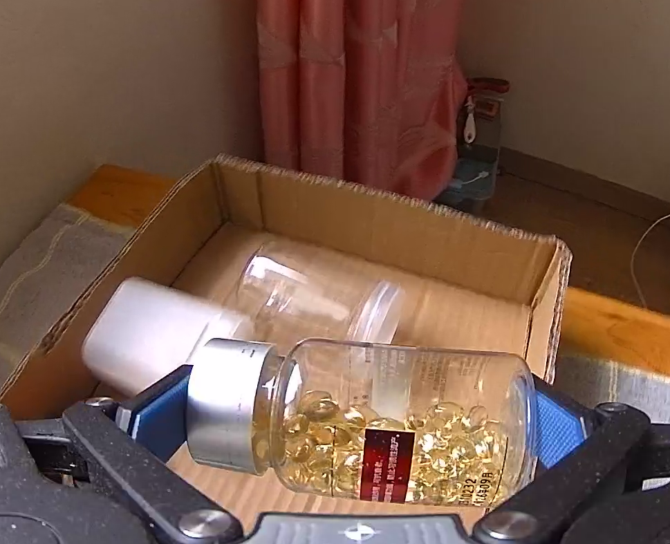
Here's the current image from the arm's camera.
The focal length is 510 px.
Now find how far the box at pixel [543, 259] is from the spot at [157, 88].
42.1 cm
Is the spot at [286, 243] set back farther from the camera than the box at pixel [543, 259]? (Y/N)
Y
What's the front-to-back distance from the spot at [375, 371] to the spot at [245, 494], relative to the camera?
13.1 cm
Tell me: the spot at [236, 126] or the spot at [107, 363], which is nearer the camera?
the spot at [107, 363]
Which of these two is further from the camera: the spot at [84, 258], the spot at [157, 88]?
the spot at [157, 88]
